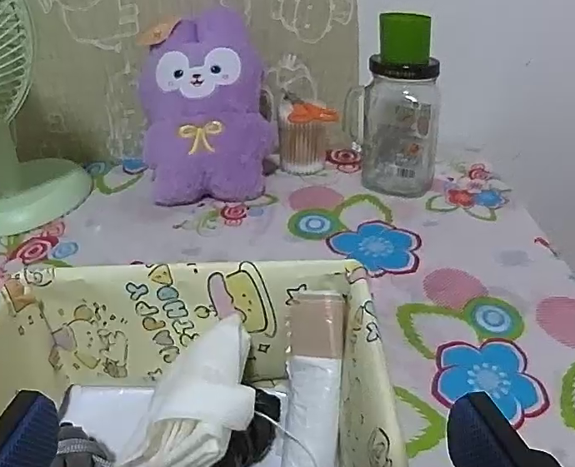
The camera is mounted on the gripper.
<question>Ranking the white cloth located at x=194, y=410 and the purple plush toy located at x=204, y=119 by distance from the camera, which comes out farther?
a. the white cloth b. the purple plush toy</question>
<answer>b</answer>
<question>Ranking the surface at x=554, y=166 and the cotton-swab pot located at x=304, y=140 by distance from the camera, which comes out farther?
a. the cotton-swab pot located at x=304, y=140 b. the surface at x=554, y=166</question>
<answer>b</answer>
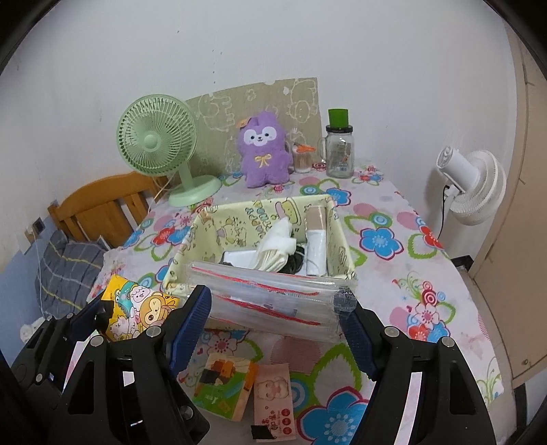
<question>Ranking the pink tissue pack located at x=276, y=400 and the yellow-green fabric storage box located at x=202, y=237 by distance from the camera, which comes out farther?
a. the pink tissue pack b. the yellow-green fabric storage box</question>
<answer>b</answer>
<question>Ranking the purple plush toy located at x=262, y=150 and the green lid located at x=338, y=118 by distance from the camera, which comes out farther?
a. the purple plush toy b. the green lid</question>
<answer>a</answer>
